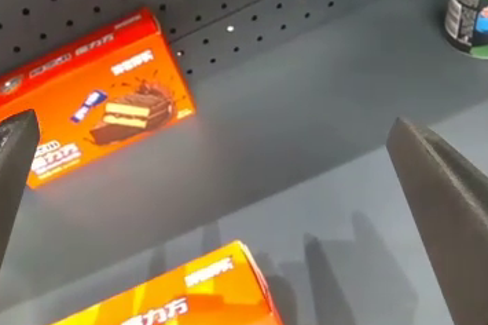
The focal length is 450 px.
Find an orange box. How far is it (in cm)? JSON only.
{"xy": [105, 92], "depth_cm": 38.7}
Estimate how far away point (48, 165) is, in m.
0.434
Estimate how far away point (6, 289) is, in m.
0.379
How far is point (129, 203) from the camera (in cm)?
39.3
